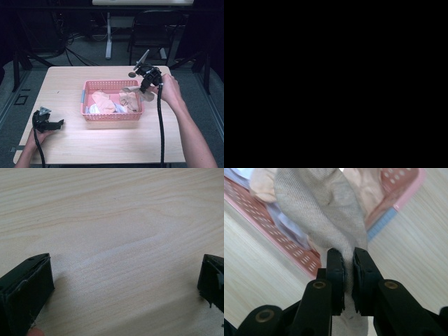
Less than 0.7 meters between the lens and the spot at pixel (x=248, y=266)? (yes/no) Yes
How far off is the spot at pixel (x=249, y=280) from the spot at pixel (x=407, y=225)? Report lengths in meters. Approx. 0.313 meters
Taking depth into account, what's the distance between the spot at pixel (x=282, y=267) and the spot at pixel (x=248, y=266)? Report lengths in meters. Approx. 0.063 meters
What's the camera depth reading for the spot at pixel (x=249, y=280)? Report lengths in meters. Approx. 0.292 meters
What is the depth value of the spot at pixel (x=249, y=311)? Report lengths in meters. Approx. 0.297 meters
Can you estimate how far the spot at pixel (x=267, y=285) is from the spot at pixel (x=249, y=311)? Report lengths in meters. Approx. 0.063 meters
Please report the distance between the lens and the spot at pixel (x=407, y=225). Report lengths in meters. Approx. 0.300 meters
